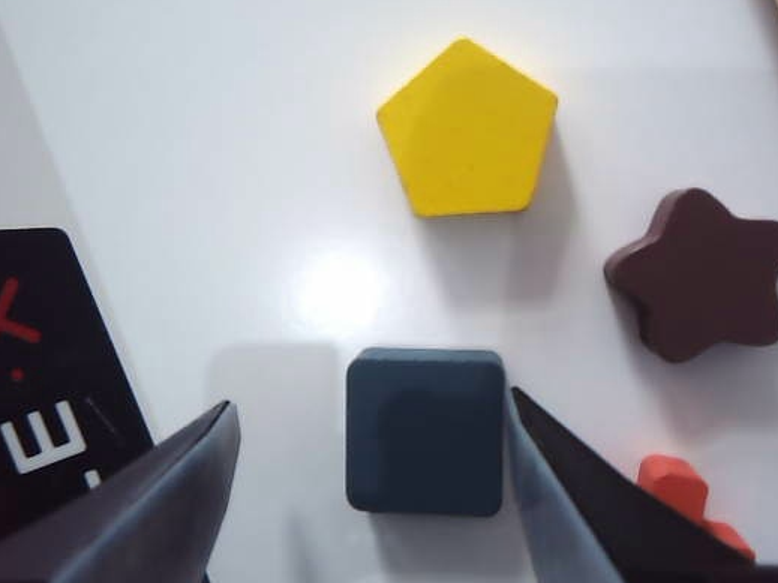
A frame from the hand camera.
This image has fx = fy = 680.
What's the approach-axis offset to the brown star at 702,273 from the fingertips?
0.6 cm
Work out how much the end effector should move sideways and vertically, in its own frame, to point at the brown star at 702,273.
6.4 cm to the right, 2.8 cm up
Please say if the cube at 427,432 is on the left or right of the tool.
right
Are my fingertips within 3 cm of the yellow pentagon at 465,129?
no
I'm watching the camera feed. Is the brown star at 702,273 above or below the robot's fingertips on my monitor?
above
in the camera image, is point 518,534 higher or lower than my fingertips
lower
